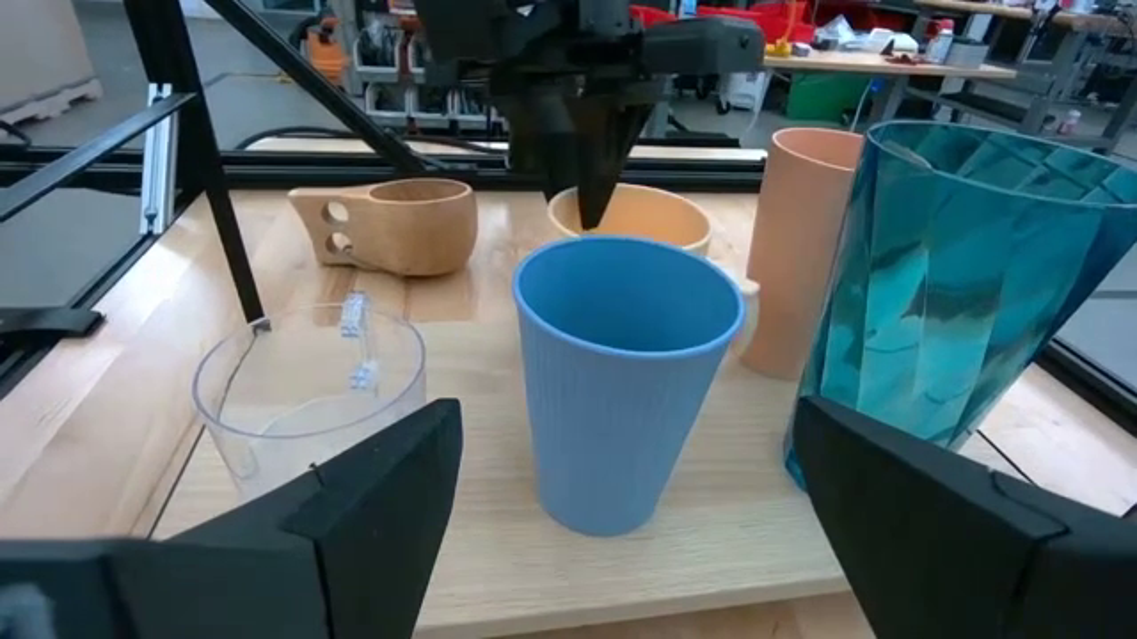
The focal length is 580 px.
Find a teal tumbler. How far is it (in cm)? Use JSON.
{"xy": [988, 231], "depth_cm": 17.2}
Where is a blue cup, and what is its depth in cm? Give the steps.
Position in the image: (629, 307)
Opposite edges: (621, 239), (654, 508)
Apparent span = √((654 - 621)² + (508 - 239)²) = 271 px
True span ≈ 11.3 cm
Depth = focal length · true span / apparent span = 580 · 11.3 / 271 = 24.2 cm
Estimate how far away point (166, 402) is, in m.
0.349
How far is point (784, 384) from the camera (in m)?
0.338
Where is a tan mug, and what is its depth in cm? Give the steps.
Position in the image: (400, 228)
Opposite edges: (309, 236), (477, 223)
Apparent span = √((477 - 309)² + (236 - 223)²) = 169 px
True span ≈ 14.4 cm
Depth = focal length · true span / apparent span = 580 · 14.4 / 169 = 49.4 cm
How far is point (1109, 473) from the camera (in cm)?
35.6
